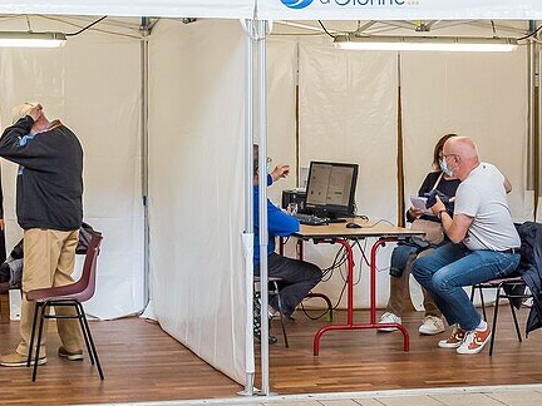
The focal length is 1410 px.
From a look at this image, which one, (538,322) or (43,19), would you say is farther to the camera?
(43,19)

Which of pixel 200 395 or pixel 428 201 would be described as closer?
pixel 200 395

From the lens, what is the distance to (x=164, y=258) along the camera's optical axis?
887 centimetres

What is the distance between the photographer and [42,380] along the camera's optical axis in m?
7.20

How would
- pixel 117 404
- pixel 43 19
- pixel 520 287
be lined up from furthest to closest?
pixel 43 19 > pixel 520 287 > pixel 117 404

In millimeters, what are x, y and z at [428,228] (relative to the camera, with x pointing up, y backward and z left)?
(-155, -8404, -945)

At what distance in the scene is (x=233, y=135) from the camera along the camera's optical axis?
22.1 feet

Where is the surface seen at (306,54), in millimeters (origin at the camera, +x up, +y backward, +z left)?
(1018, -9622, -246)

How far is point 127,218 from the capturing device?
947cm

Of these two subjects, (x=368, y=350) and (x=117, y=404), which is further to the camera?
(x=368, y=350)

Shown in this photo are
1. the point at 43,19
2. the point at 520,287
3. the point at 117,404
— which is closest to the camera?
the point at 117,404

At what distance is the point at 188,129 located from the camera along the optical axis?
7872 millimetres

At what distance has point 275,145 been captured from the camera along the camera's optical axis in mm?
9702

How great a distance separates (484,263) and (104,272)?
2.87 metres

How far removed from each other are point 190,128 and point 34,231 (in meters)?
1.01

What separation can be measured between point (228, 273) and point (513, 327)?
2.74 meters

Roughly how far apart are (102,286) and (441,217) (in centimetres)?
263

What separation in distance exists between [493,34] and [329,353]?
296cm

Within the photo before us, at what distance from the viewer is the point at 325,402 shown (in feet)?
21.5

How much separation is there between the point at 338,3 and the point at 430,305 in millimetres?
3357

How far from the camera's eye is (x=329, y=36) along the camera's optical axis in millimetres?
9666

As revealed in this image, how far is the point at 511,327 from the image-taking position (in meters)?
8.95

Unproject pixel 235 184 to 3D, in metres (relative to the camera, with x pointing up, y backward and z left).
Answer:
(0.09, -6.73, 0.17)
